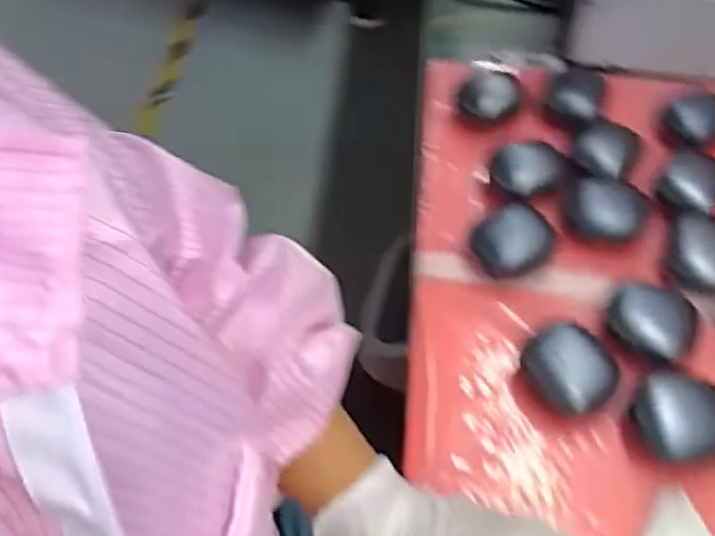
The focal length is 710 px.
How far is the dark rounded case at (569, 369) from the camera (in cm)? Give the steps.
Edge pixels: (537, 332), (600, 407)
Physical size ≈ 5.9 cm
Size in the image = √((600 − 537)² + (407 − 332)²) = 98 px
Distance = focal length × physical size ÷ size in the image = 710 × 5.9 ÷ 98 = 42.7 cm
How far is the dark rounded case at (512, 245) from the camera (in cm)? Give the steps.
Edge pixels: (479, 266), (544, 217)
Physical size ≈ 5.5 cm
Size in the image = √((544 − 479)² + (266 − 217)²) = 81 px
Distance = focal length × physical size ÷ size in the image = 710 × 5.5 ÷ 81 = 48.2 cm
